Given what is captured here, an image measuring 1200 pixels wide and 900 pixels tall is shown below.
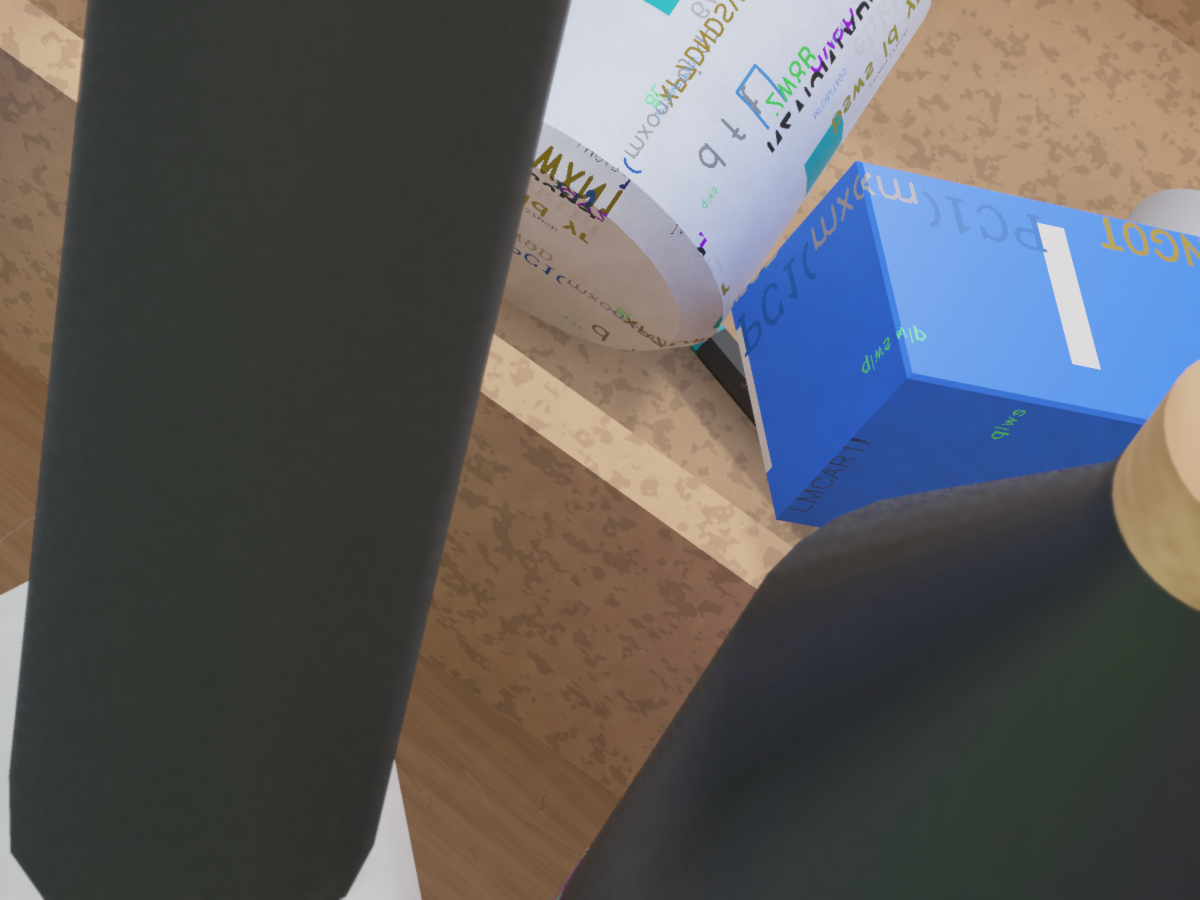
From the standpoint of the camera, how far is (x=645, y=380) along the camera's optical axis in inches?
38.78

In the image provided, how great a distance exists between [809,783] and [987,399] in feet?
0.814

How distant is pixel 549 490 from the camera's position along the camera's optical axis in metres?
0.886

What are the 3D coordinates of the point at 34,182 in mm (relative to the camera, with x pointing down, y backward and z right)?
(-48, -906, -102)

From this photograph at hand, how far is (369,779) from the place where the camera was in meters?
0.658

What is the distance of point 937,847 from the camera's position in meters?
0.637

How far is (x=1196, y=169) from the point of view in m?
1.064

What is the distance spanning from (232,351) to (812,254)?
0.364 m

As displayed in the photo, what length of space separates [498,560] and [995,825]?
0.927ft

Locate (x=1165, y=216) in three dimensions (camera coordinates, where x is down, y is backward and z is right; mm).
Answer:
(-47, -1009, 114)

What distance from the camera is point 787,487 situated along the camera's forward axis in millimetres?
905

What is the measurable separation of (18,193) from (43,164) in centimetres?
1.2

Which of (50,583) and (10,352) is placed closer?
(50,583)

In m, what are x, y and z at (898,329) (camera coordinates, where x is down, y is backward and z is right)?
(-0.021, -0.882, 0.053)

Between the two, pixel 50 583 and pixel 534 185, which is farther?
pixel 534 185

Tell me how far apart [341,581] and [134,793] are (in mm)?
59

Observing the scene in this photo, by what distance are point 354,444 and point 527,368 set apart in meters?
0.311

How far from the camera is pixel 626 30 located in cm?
92.5

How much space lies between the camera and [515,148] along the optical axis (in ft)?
1.775

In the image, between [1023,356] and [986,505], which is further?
[1023,356]

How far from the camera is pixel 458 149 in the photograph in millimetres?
530
